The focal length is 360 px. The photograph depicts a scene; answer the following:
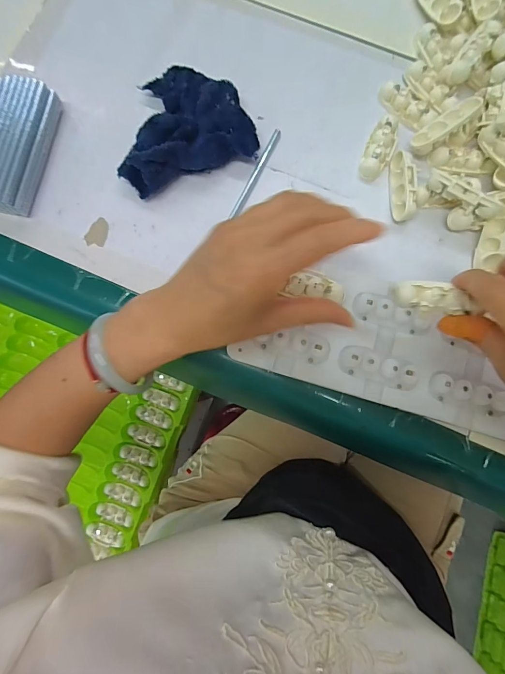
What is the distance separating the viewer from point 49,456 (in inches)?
10.96

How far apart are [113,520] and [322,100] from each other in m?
0.615

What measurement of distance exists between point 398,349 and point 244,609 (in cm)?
21.8

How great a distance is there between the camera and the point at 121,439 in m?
0.555

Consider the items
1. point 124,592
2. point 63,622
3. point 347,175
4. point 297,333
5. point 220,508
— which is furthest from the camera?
point 220,508

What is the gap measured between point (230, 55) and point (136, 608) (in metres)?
0.460

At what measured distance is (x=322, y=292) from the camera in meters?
0.283

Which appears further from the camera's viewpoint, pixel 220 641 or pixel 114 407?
pixel 114 407

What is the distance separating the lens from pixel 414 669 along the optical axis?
20.8 centimetres

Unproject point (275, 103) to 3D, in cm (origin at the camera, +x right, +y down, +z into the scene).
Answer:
(2.2, -22.5, 34.3)

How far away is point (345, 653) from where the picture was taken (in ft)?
0.719

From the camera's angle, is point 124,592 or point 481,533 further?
point 481,533

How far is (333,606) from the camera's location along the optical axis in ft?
0.788

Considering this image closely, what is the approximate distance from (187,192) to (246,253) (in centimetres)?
17.4

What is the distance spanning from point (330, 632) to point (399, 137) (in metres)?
0.402

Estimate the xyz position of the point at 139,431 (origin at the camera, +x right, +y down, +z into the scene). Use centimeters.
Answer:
(-18.0, 15.0, 56.3)

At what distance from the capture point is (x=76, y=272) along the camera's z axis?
319 mm

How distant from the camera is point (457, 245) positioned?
12.46 inches

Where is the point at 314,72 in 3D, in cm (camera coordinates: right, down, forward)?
(6.1, -25.9, 34.9)

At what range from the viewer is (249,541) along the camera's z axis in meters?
0.277

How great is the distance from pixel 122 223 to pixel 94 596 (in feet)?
0.922

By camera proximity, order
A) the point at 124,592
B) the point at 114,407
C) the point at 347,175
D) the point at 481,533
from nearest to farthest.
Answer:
the point at 124,592
the point at 347,175
the point at 114,407
the point at 481,533

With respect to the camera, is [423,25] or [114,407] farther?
[114,407]
